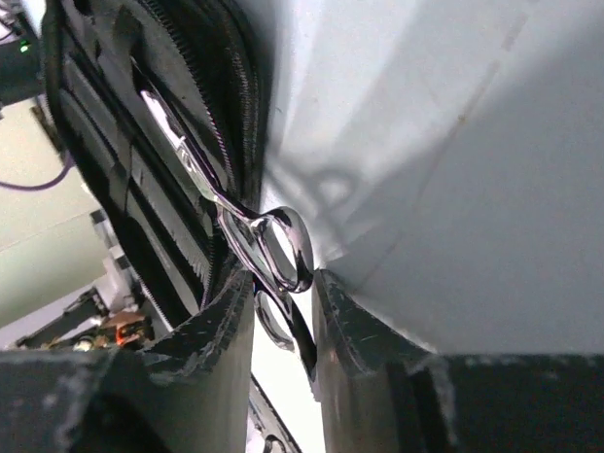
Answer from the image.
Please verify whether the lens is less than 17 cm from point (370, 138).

Yes

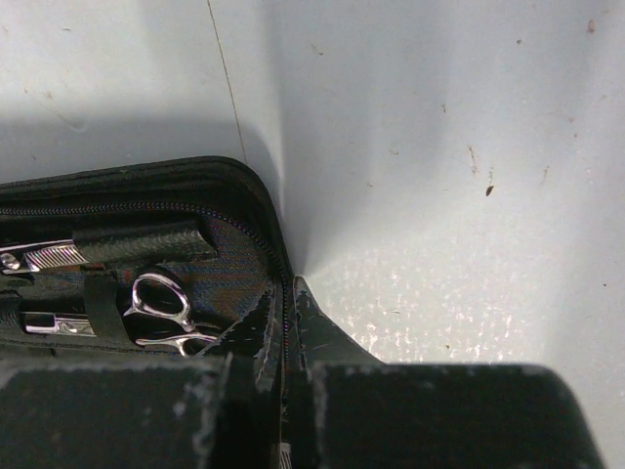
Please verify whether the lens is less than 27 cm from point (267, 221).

Yes

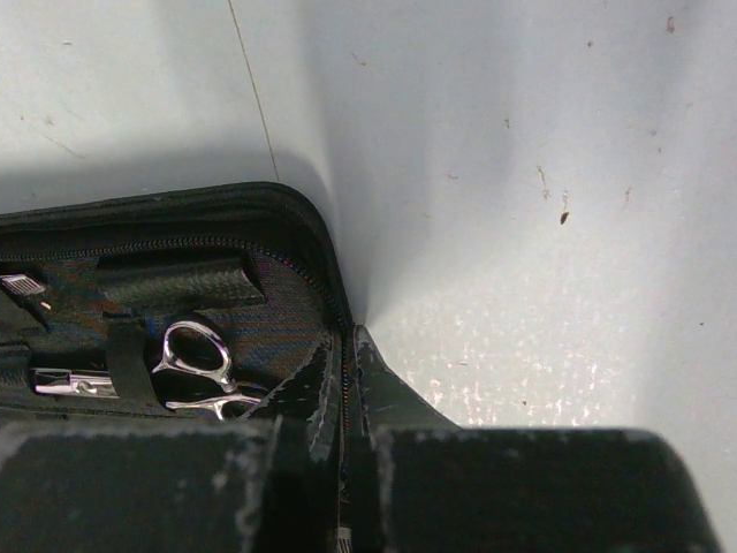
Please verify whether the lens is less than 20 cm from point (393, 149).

Yes

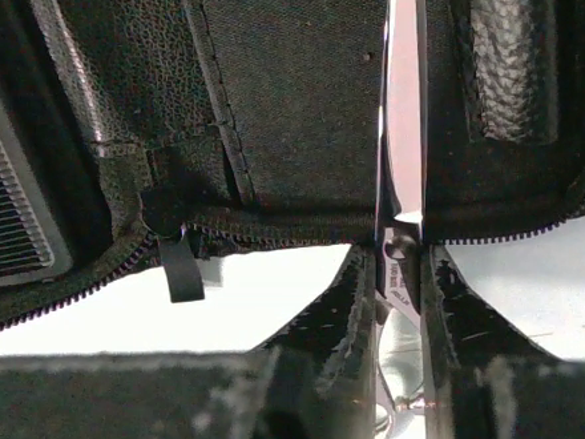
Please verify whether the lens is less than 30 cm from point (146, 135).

Yes

